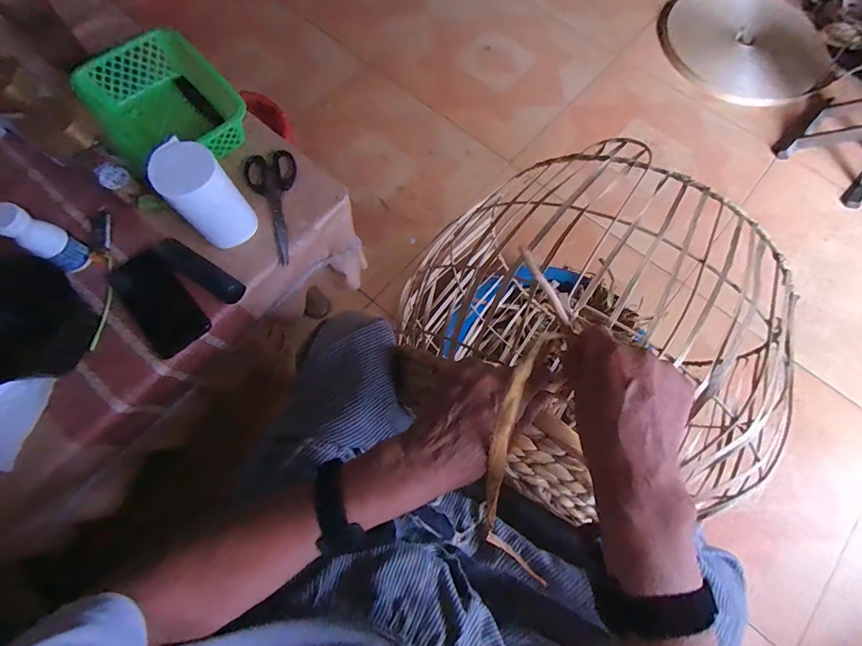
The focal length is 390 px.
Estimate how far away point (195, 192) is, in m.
0.494
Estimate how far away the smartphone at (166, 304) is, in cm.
55.2
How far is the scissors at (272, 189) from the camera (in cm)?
58.9
